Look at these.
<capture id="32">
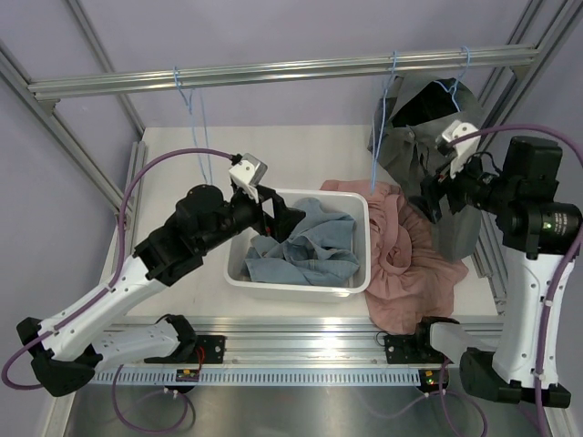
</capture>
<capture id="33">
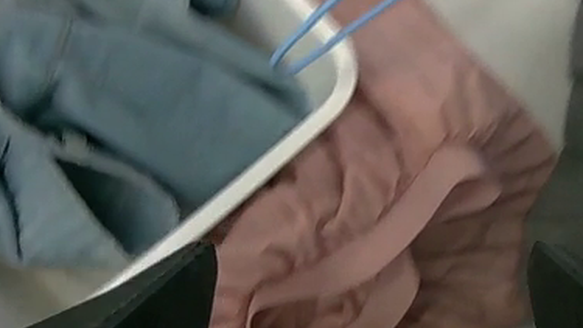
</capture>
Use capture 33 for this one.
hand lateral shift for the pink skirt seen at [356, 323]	13 millimeters to the left
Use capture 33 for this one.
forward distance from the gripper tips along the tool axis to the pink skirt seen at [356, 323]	124 millimeters
